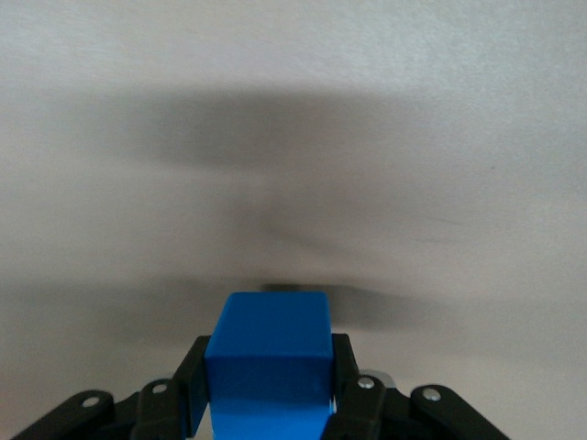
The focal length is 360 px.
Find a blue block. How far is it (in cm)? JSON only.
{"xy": [270, 357], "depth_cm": 13.2}
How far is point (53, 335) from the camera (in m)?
0.221
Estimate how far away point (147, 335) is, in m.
0.212
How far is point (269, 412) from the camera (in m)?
0.137
